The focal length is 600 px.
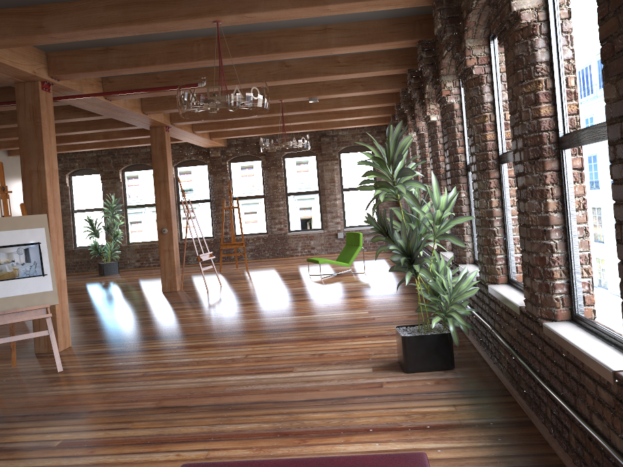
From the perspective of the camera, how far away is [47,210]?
6.83 metres

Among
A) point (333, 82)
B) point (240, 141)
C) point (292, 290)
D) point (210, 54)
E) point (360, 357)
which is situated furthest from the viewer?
point (240, 141)

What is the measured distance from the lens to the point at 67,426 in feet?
14.6

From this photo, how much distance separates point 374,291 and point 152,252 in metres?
8.58

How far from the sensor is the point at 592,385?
2785 mm

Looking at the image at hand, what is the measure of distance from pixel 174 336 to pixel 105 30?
143 inches

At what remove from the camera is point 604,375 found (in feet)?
8.56

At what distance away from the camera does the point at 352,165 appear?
52.1 feet

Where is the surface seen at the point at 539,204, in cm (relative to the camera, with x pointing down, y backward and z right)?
(-17, -348, 132)

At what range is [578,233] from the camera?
3.25 metres

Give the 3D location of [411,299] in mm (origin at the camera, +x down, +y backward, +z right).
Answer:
(920, -8454, 1393)

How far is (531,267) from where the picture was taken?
3.61 metres

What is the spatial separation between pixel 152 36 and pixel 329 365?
3.92 metres

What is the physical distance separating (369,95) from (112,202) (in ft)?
28.3

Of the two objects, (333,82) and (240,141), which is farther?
(240,141)

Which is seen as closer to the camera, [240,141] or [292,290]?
[292,290]

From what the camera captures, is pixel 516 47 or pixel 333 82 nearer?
pixel 516 47

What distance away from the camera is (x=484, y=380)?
15.4 ft

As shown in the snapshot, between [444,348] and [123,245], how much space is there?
508 inches

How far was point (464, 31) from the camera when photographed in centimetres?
476

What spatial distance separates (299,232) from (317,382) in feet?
36.0

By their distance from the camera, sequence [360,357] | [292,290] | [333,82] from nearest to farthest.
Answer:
[360,357] → [333,82] → [292,290]

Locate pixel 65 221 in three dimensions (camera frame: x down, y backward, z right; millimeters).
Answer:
(-328, -16421, -6688)
